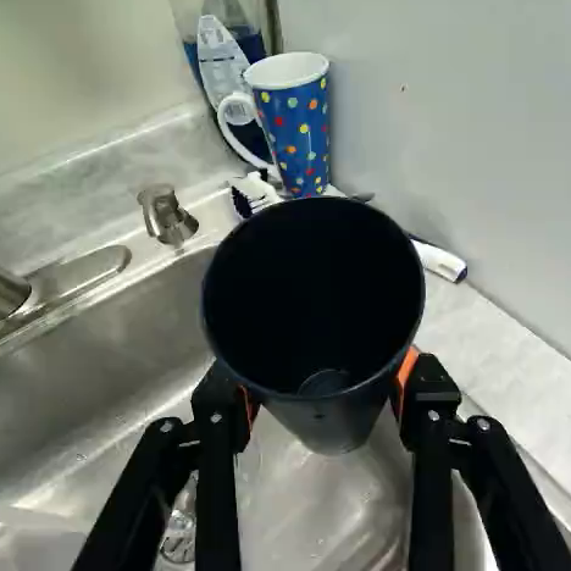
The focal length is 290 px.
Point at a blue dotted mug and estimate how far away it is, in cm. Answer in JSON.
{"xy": [293, 125], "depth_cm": 30.9}
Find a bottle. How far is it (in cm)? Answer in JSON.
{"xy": [220, 48], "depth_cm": 30.6}
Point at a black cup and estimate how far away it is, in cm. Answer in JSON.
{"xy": [317, 308], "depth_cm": 16.8}
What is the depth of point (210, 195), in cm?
42.2
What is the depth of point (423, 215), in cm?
31.0
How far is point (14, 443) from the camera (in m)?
0.352
